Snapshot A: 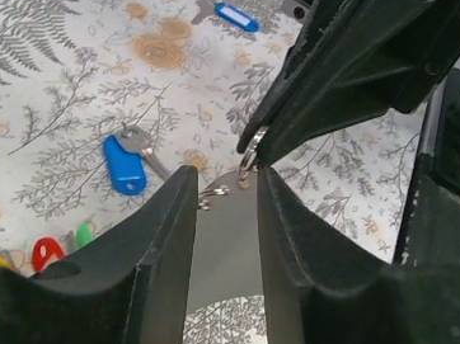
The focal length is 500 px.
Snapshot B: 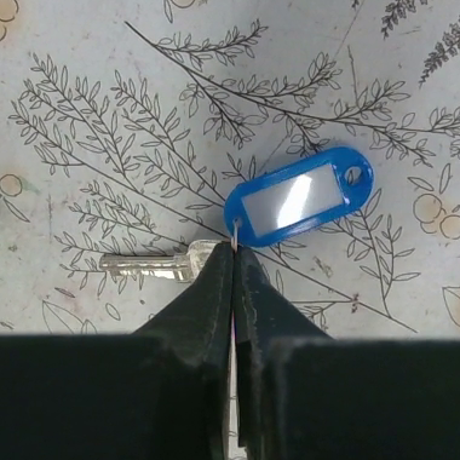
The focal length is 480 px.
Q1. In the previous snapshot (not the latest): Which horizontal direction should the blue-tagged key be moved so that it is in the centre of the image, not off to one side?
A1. Right.

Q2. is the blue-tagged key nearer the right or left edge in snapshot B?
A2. Right.

